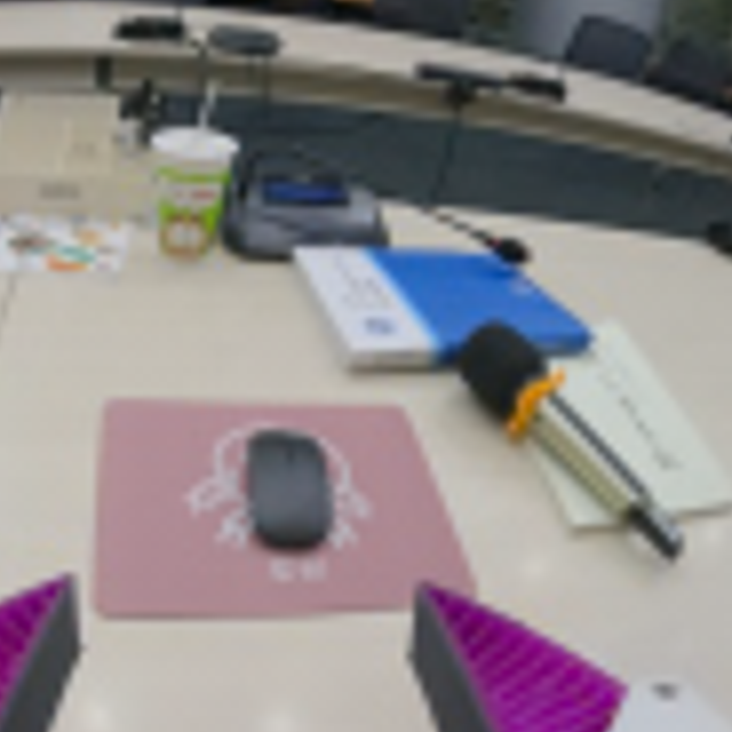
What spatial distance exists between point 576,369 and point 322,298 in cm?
28.2

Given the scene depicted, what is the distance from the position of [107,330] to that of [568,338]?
477 mm

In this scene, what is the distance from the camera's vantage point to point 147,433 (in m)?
0.53

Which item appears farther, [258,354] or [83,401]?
[258,354]

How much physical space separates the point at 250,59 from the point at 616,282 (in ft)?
3.96

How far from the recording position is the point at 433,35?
3.42m

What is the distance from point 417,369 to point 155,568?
33.8 centimetres

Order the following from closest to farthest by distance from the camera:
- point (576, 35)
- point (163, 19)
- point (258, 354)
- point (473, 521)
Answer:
point (473, 521) < point (258, 354) < point (163, 19) < point (576, 35)

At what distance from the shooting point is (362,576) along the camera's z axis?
1.514 ft

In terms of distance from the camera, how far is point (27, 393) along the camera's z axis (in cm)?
52.7

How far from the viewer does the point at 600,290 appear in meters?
0.93

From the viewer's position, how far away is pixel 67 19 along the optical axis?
1.88m

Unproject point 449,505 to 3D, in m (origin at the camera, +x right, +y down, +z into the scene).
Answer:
(0.067, 0.108, 0.536)

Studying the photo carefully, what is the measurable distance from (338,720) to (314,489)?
0.17m

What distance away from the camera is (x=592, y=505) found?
1.821ft

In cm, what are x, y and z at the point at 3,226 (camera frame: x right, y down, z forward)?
(-42.7, -16.6, 73.9)

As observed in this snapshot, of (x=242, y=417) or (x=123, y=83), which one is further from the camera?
(x=123, y=83)

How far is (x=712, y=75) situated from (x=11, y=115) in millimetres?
4933

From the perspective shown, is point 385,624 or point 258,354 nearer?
point 385,624

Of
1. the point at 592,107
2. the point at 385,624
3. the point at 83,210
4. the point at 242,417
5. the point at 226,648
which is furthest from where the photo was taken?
the point at 592,107

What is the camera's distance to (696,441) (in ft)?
2.16

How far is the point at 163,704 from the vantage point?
1.150ft

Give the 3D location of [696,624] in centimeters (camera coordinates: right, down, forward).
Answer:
(26.8, 20.2, 47.6)
